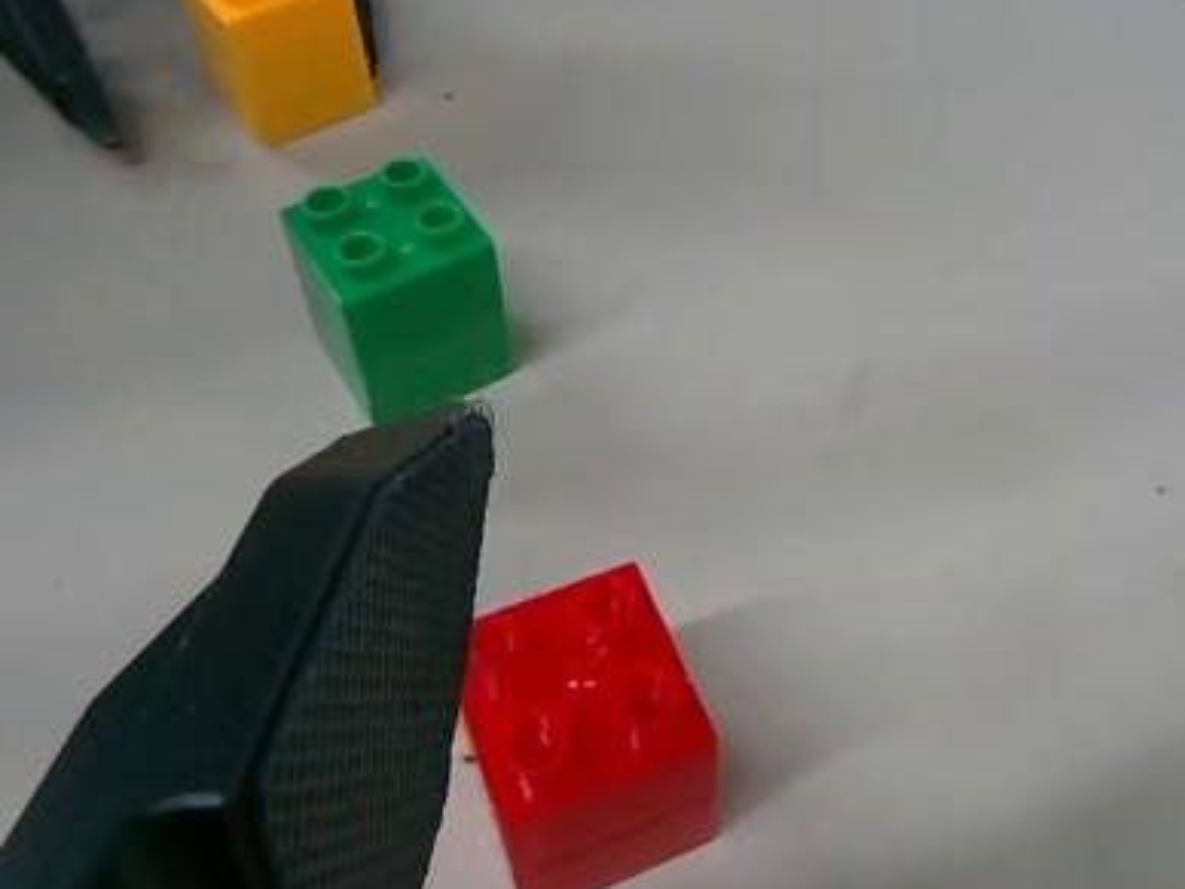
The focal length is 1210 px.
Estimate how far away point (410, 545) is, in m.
0.079
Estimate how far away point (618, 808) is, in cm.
15.4
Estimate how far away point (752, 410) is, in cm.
23.7
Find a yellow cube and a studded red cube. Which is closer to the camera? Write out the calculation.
Yellow cube: pixel (273, 4), depth ≈ 27.0 cm
Studded red cube: pixel (590, 728), depth ≈ 15.2 cm
Compare the depths: 15.2 < 27.0
Closer: studded red cube
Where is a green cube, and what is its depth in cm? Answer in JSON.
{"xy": [395, 261], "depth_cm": 21.6}
